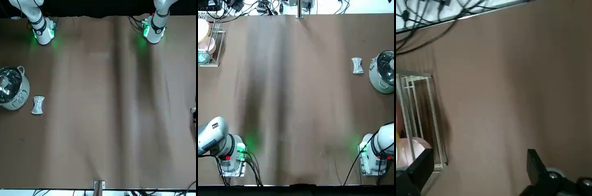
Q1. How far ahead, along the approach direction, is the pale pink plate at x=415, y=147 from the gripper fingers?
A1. about 22.9 cm

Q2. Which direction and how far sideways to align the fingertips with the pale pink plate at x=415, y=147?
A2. left by 18.4 cm

